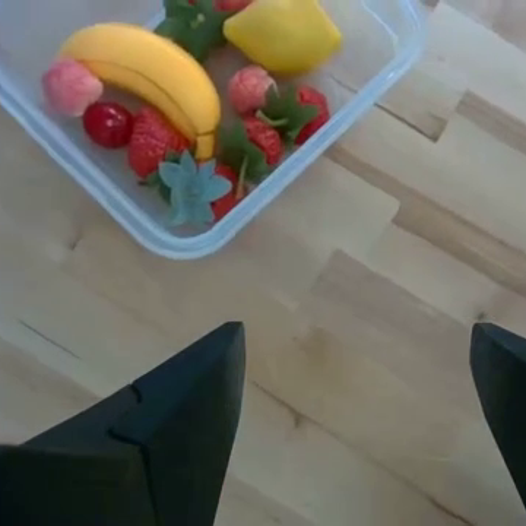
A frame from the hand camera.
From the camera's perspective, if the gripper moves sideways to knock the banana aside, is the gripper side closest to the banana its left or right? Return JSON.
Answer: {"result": "left"}
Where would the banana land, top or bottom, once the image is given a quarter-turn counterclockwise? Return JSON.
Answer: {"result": "bottom"}
